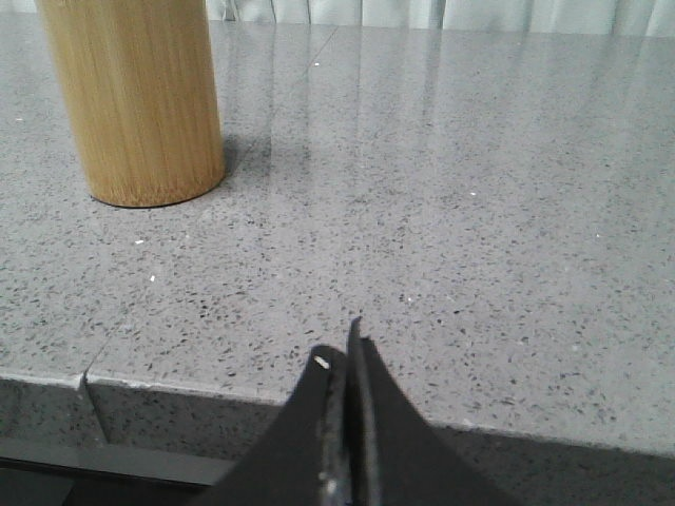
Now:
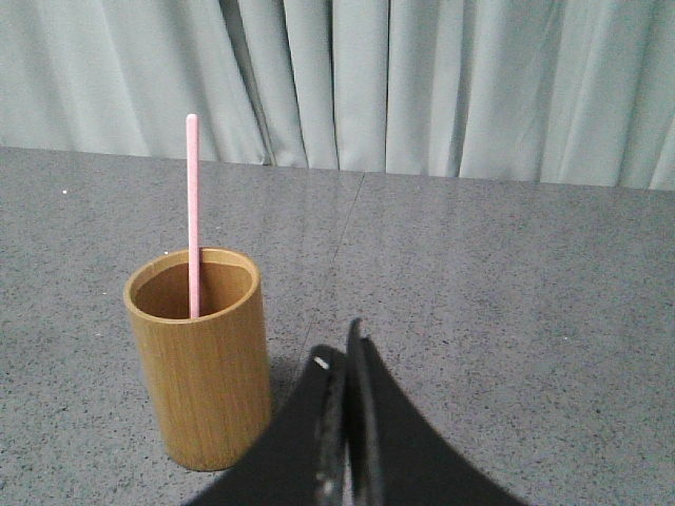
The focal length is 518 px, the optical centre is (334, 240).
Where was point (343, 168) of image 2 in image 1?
[314, 21]
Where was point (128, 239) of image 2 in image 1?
hidden
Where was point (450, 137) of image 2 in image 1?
out of view
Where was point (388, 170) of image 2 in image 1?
[364, 22]
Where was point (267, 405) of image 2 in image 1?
[216, 140]
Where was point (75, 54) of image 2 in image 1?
out of view
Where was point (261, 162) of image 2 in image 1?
[222, 18]
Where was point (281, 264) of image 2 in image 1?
[241, 79]
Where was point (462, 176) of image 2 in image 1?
[445, 27]
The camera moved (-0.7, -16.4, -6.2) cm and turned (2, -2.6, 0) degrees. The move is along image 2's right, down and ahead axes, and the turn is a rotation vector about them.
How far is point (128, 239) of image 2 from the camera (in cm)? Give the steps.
Same point in image 1: hidden, so can't triangulate
Depth by eye: about 62.2 cm
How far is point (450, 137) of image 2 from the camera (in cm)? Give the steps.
Same point in image 1: out of view, so can't triangulate
Depth by eye: about 73.9 cm
